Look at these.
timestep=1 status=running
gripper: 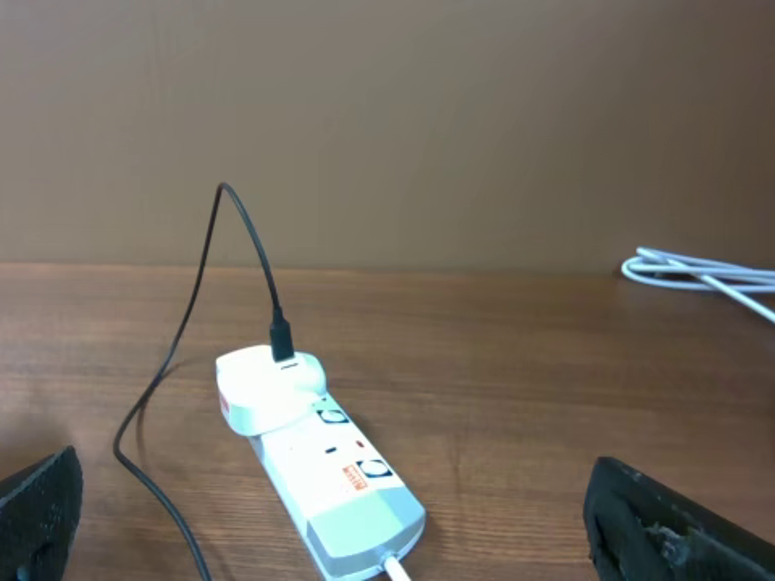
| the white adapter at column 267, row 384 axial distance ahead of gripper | 8.2 inches. |
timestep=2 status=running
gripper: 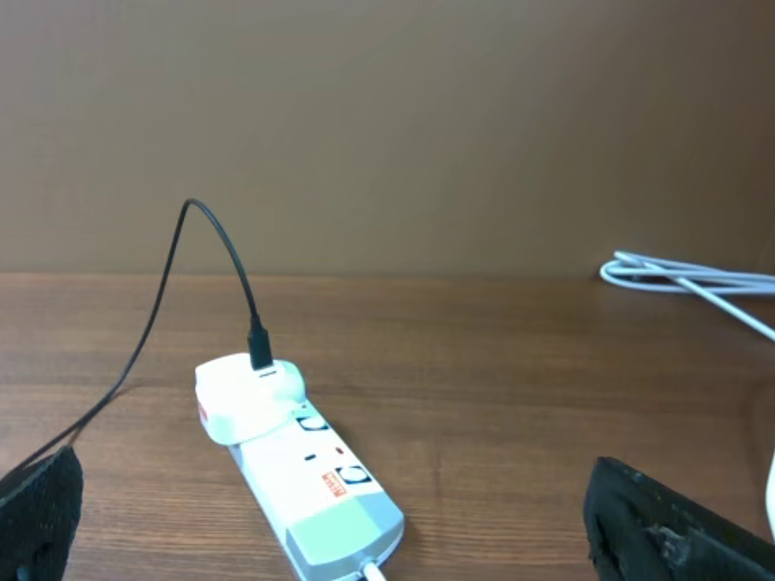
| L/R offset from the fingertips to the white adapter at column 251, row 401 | Left by 2.1 inches. |
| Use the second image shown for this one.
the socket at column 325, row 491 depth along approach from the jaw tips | 6.1 inches. |
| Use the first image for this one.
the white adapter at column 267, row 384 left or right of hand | Left. |
